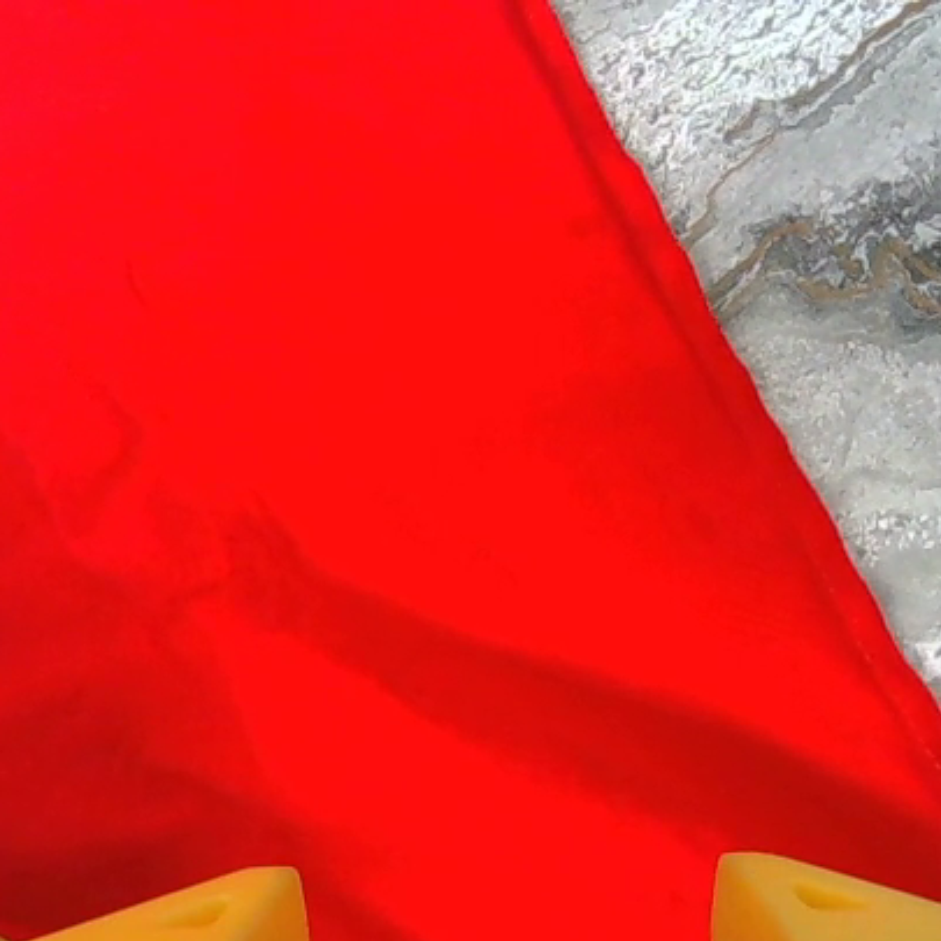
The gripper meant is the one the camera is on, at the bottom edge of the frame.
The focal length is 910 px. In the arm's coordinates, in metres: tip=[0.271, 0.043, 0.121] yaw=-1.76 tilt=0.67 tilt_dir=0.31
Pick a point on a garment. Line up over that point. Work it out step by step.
Garment: pixel (275, 470)
Going straight down, the gripper lands at: (683, 787)
Offset right in the picture ≈ -0.098 m
Offset up in the picture ≈ 0.078 m
Picture right, in the arm's axes = (cos(yaw), sin(yaw)) = (cos(-1.76), sin(-1.76)) = (-0.188, -0.982)
Picture up, in the arm's axes = (-sin(yaw), cos(yaw)) = (0.982, -0.188)
Move = offset right × picture right + offset up × picture up = -0.098 × (-0.188, -0.982) + 0.078 × (0.982, -0.188) = (0.095, 0.082) m
Target = tip + move = (0.271, 0.043) + (0.095, 0.082) = (0.366, 0.125) m
Length of the move = √(0.095² + 0.082²) = 0.125 m
Already lined up (within 0.02 m)? 0.125 ≥ 0.02, so no
